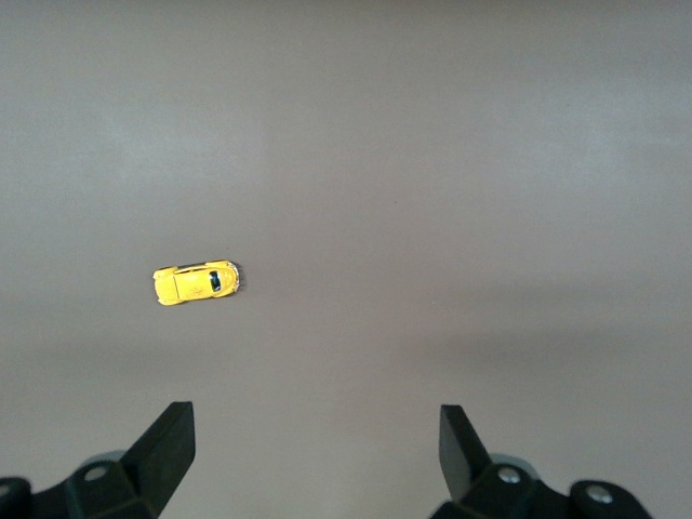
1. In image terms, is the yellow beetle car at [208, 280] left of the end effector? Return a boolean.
true
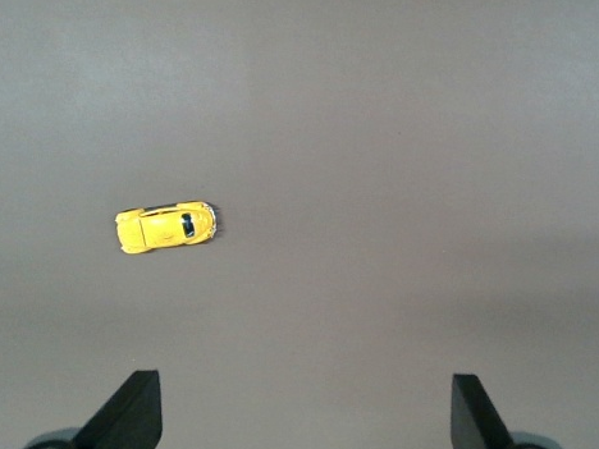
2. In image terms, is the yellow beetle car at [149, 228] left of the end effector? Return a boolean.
true
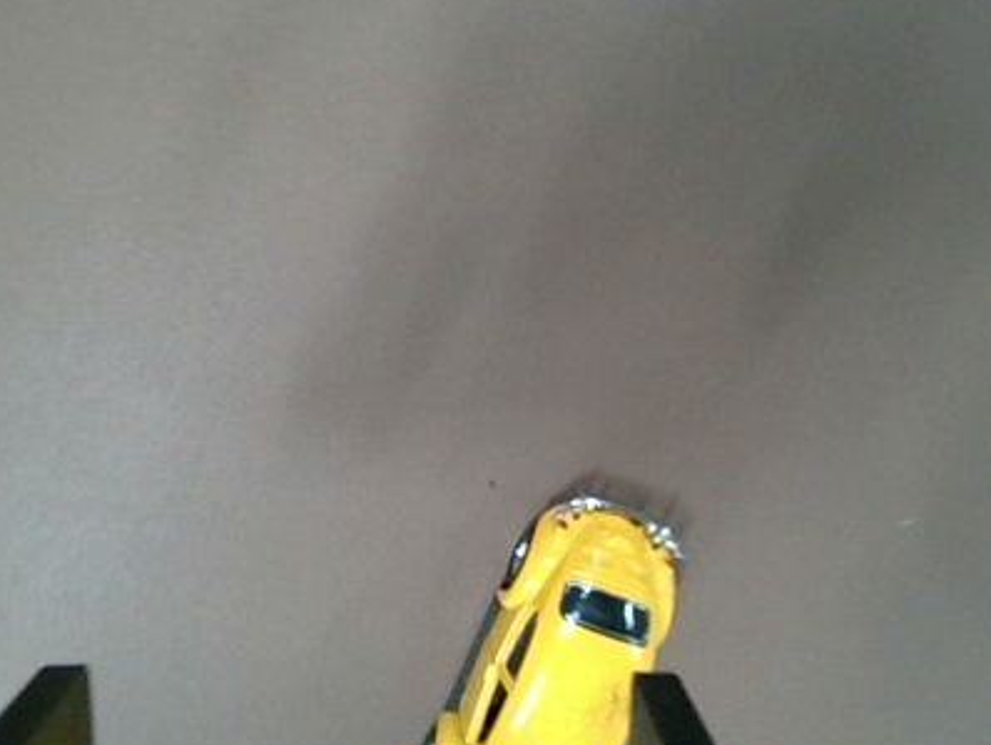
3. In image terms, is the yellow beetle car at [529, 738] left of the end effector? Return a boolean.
false
